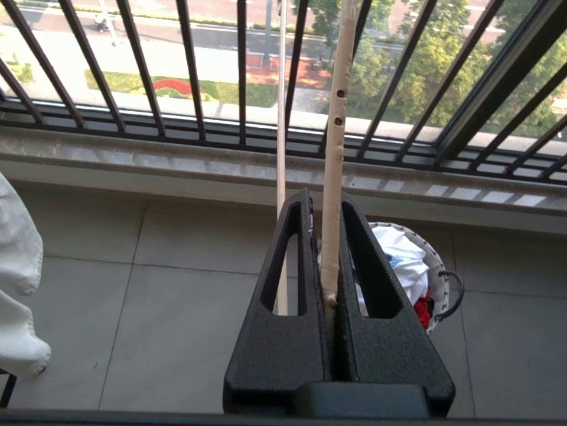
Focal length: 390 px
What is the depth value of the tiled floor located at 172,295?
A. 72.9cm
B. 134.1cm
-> B. 134.1cm
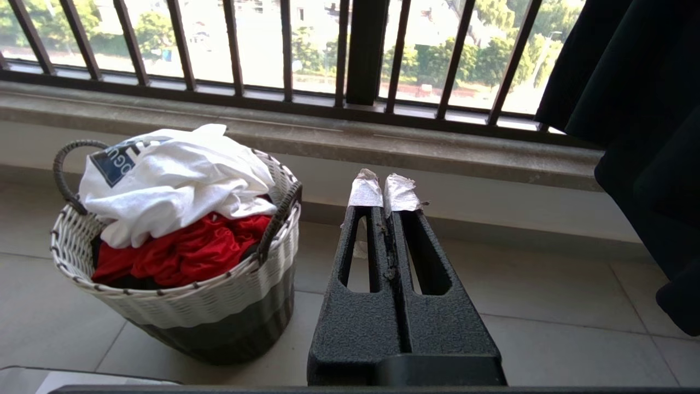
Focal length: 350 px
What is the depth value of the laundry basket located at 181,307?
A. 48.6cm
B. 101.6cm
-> A. 48.6cm
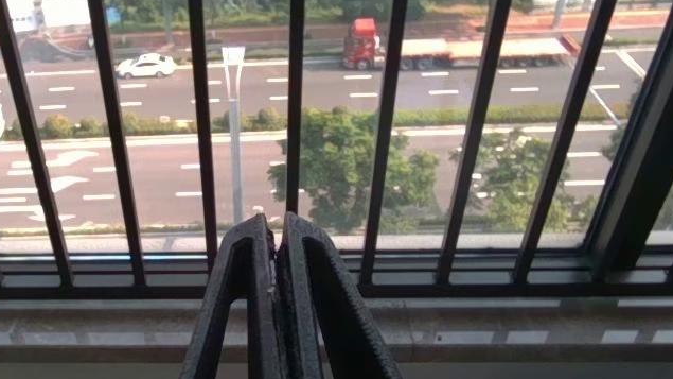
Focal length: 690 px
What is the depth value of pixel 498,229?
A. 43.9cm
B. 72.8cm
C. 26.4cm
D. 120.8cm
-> D. 120.8cm
